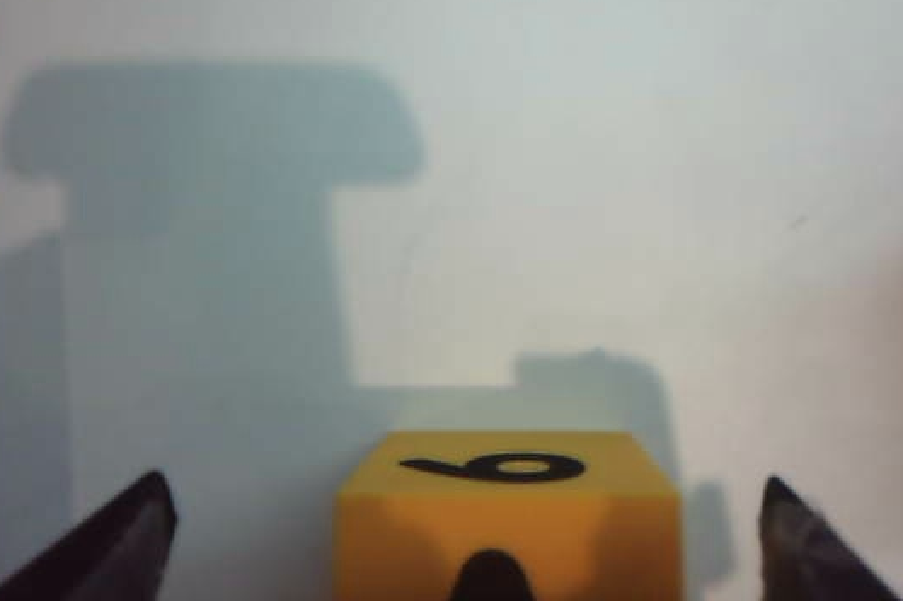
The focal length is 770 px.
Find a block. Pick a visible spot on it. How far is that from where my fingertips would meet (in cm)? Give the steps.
Where the fingertips would meet: at (461, 504), depth ≈ 9.5 cm
Block: at (578, 506), depth ≈ 11.2 cm
Ahead = object depth − fingertip depth = 11.2 − 9.5 = 1.7 cm
Right of the fingertips ≈ 1.5 cm
Down from the fingertips ≈ 0.7 cm
Total distance = √(ahead² + right² + down²) = √(1.7² + 1.5² + 0.7²) = 2.4 cm
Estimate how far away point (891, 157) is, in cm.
17.3
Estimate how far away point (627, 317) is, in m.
0.17
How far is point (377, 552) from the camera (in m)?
0.11
